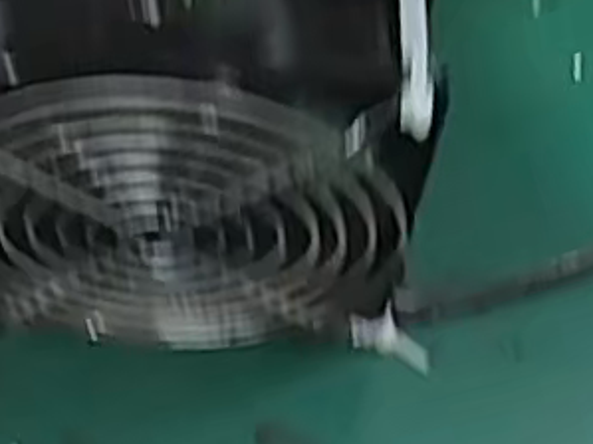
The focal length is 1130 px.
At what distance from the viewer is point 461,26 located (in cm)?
38.1

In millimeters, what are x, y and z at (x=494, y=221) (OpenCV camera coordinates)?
(58, 0, 345)

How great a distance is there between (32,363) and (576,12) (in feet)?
0.69

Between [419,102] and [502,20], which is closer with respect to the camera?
[419,102]

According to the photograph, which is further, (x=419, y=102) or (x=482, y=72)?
(x=482, y=72)

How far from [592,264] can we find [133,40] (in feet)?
0.58

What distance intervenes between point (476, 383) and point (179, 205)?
4.20 inches

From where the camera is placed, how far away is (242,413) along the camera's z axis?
1.011 ft

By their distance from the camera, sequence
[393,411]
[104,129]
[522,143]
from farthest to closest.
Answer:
[522,143] > [393,411] > [104,129]

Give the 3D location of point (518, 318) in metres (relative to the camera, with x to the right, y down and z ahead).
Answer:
(0.062, 0.027, 0.331)

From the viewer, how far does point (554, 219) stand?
0.35 m

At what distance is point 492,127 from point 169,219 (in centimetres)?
13.8

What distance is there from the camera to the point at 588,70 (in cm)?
37.5

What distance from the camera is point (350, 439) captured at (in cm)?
30.6

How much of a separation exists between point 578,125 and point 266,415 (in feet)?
0.45

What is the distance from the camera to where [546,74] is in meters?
0.38

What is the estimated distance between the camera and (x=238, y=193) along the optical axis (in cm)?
24.8

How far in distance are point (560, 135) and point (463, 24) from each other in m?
0.05

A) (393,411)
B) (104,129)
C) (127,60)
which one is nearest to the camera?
(127,60)

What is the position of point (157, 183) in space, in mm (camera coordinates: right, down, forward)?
(-32, -9, 257)

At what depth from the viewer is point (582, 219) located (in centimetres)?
34.8

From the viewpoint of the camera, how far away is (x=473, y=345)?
1.063 feet
